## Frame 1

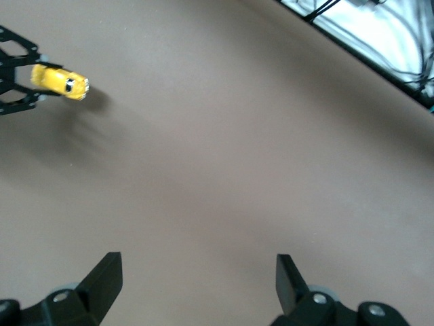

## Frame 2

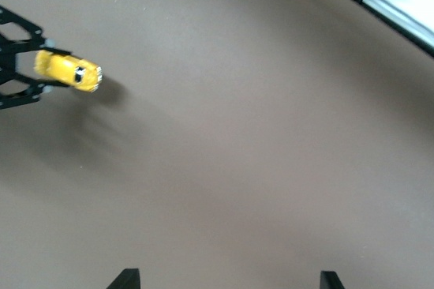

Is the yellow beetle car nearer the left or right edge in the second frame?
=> left
